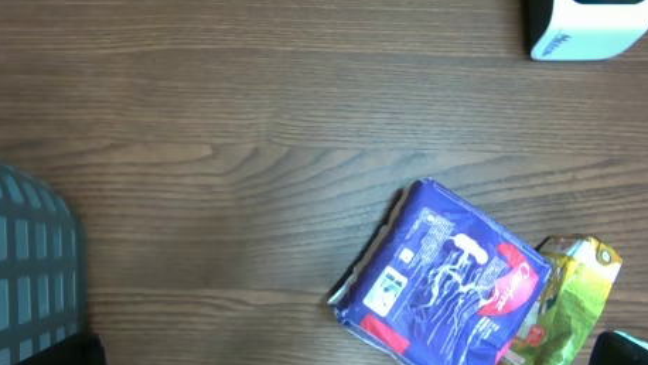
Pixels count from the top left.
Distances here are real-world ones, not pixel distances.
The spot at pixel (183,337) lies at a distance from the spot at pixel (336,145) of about 209 millimetres.
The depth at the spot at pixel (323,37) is 424 millimetres.
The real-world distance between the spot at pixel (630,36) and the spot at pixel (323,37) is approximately 264 millimetres.
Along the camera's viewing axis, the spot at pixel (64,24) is 419 millimetres out.
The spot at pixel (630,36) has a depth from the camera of 381 millimetres.
